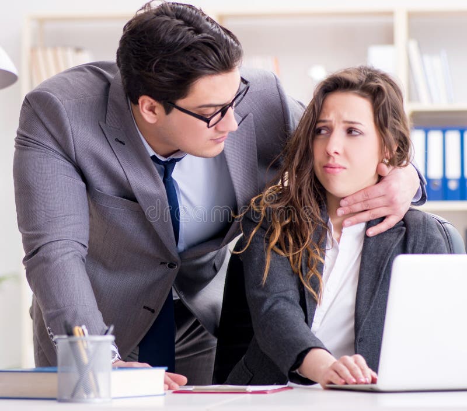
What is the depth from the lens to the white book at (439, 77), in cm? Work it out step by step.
Opposite edges: (439, 53), (442, 103)
Actual size across the line of sight ≈ 23.7 cm
Apparent size = √((442 - 439)² + (103 - 53)²) = 50 px
Focal length ≈ 1330 px
Depth = focal length · actual size / apparent size = 1330 · 23.7 / 50 = 630.4 cm
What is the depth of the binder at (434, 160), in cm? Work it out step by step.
Opposite edges: (435, 129), (434, 200)
Actual size across the line of sight ≈ 32.3 cm
Apparent size = √((435 - 434)² + (200 - 129)²) = 71 px
Depth = focal length · actual size / apparent size = 1330 · 32.3 / 71 = 605.1 cm
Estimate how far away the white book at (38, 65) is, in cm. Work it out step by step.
Opposite edges: (34, 47), (37, 86)
Actual size across the line of sight ≈ 19.4 cm
Apparent size = √((37 - 34)² + (86 - 47)²) = 39 px
Depth = focal length · actual size / apparent size = 1330 · 19.4 / 39 = 661.6 cm
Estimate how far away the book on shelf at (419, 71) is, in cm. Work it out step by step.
Opposite edges: (410, 38), (425, 103)
Actual size across the line of sight ≈ 31.3 cm
Apparent size = √((425 - 410)² + (103 - 38)²) = 67 px
Depth = focal length · actual size / apparent size = 1330 · 31.3 / 67 = 621.3 cm
